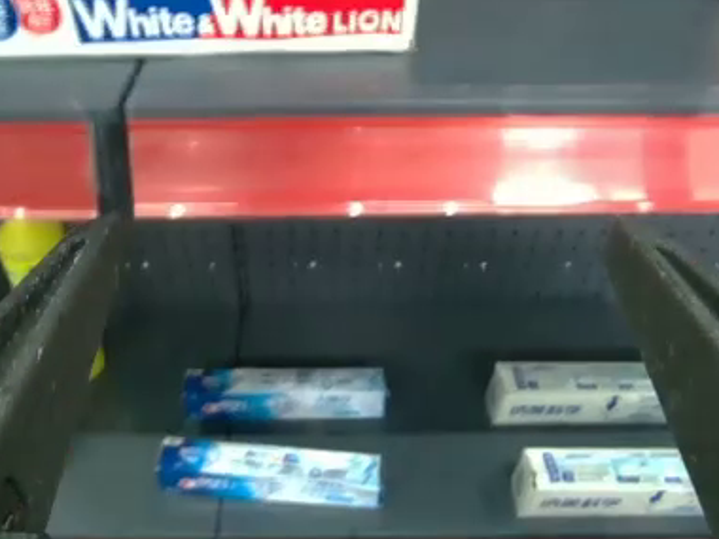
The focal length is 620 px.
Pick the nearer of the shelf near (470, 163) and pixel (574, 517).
The shelf near (470, 163)
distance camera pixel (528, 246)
Approximately 70.3 centimeters
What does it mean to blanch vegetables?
Boil briefly, then cool in ice water
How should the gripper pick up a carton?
Grip it gently across its narrow sides so the cardboard isn't crushed.
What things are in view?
Small cartons, dark shelving, red strip, brand label, gripper jaws, yellow object
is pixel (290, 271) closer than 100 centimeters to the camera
Yes
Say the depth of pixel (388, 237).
Approximately 68.2 centimeters
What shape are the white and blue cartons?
Long rectangular boxes
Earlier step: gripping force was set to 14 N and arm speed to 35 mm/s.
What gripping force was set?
14 N
